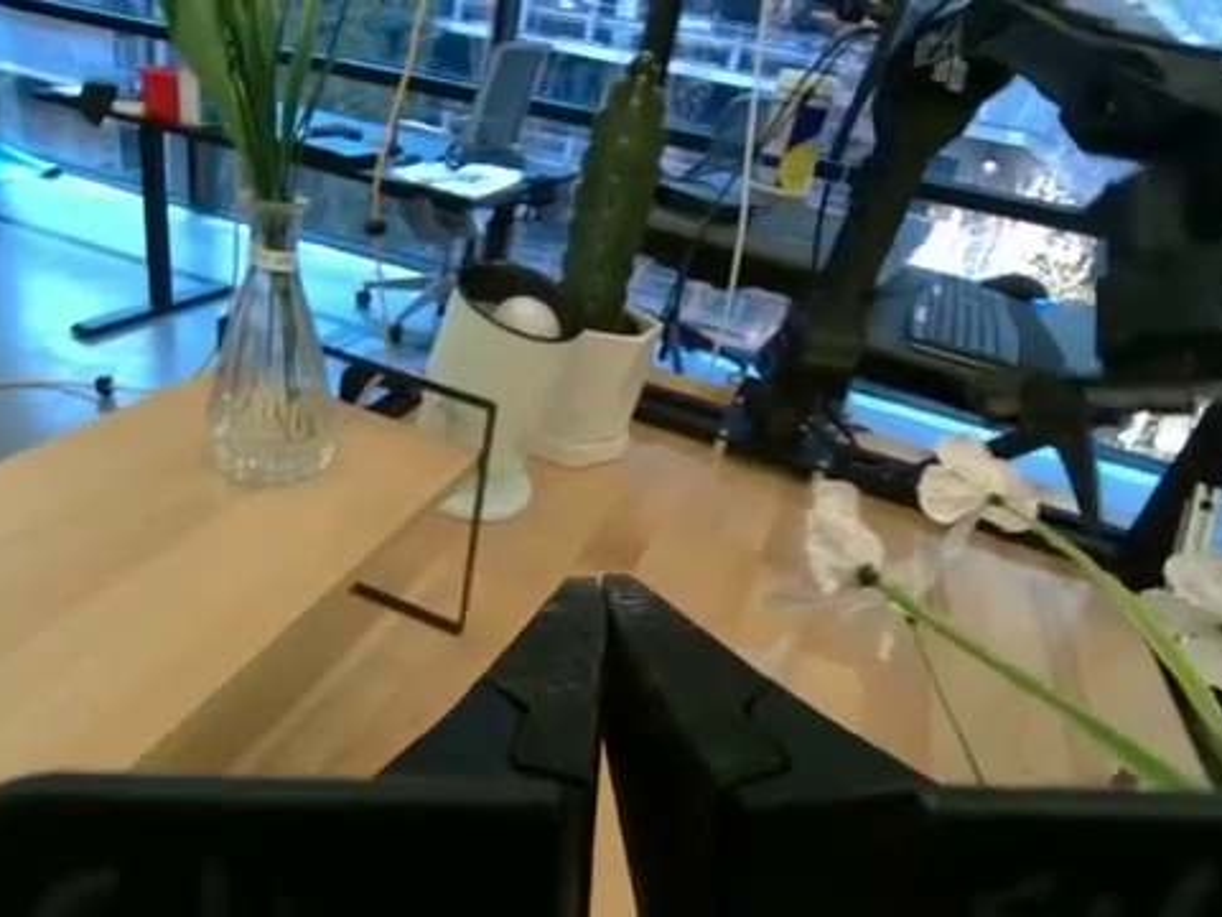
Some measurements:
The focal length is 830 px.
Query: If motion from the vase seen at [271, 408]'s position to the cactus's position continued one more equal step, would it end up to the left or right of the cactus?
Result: Right
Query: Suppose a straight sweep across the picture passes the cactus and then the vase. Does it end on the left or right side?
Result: Left
